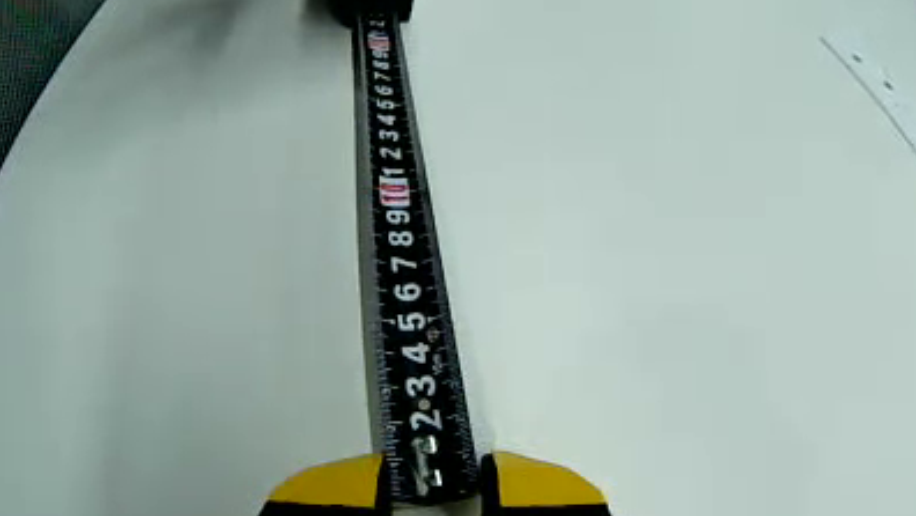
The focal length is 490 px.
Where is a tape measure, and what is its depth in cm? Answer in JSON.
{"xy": [429, 456], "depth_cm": 11.2}
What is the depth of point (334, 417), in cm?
13.5
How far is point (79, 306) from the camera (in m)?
0.152
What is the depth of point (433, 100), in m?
0.218
